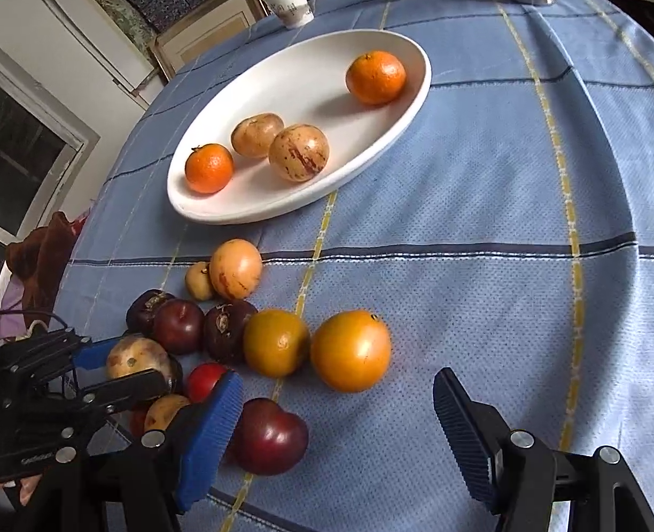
Looking through the camera, the dark red plum at (268, 437) is about 0.134 metres away.
Of the surface at (450, 205) and the surface at (142, 329), the shallower in depth is the surface at (450, 205).
Of the surface at (444, 429) and the surface at (549, 150), the camera is closer to the surface at (444, 429).
A string stretched from the dark red plum at (268, 437) to the surface at (444, 429) would measure 0.080 metres.
